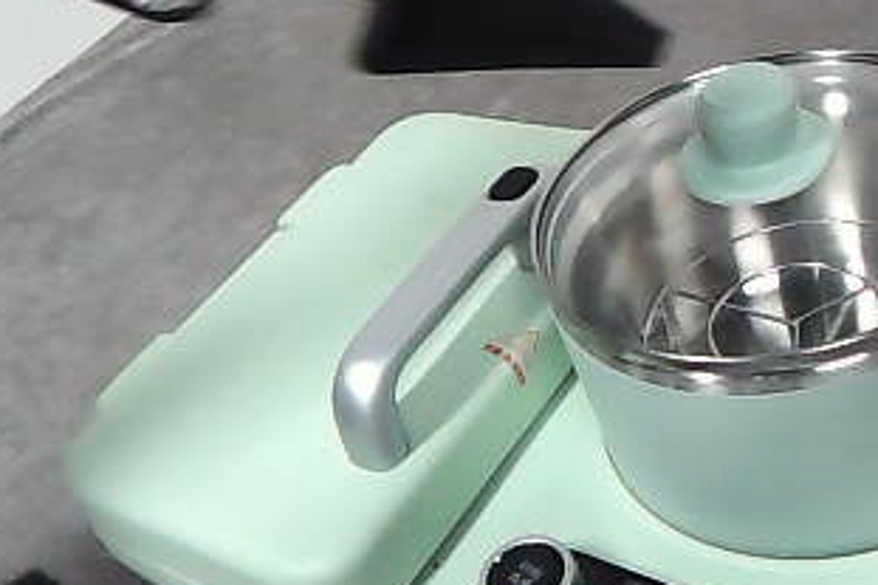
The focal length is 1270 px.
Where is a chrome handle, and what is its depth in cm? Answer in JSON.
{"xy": [362, 394], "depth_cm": 43.7}
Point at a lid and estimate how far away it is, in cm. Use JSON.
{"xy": [783, 221], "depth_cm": 40.6}
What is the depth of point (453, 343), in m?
0.47
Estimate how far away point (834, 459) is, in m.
0.38
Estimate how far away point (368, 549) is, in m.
0.43
